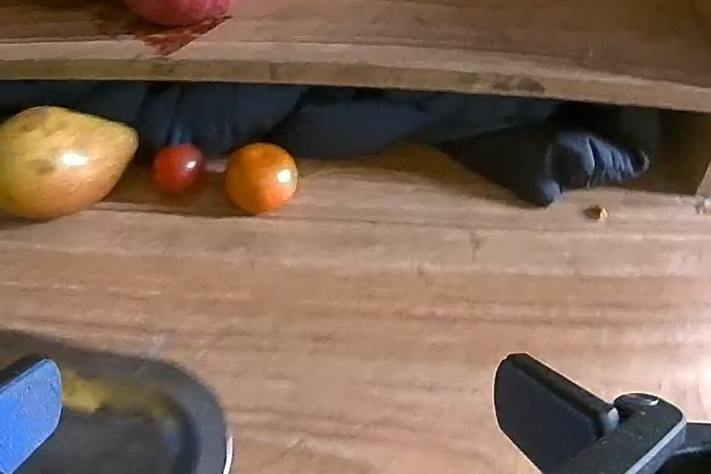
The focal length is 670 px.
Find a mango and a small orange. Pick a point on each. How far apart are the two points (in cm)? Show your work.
Mango: at (52, 160), depth ≈ 27.9 cm
Small orange: at (262, 176), depth ≈ 29.9 cm
Difference across the image ≈ 9.0 cm
Depth difference = 29.9 − 27.9 = 2.0 cm
Total distance = √(difference across the image² + depth difference²) = √(9.0² + 2.0²) = 9.2 cm
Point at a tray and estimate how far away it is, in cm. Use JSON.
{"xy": [137, 457], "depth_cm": 22.4}
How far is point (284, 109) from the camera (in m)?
0.32
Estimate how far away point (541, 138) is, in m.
0.30
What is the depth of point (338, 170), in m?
0.33
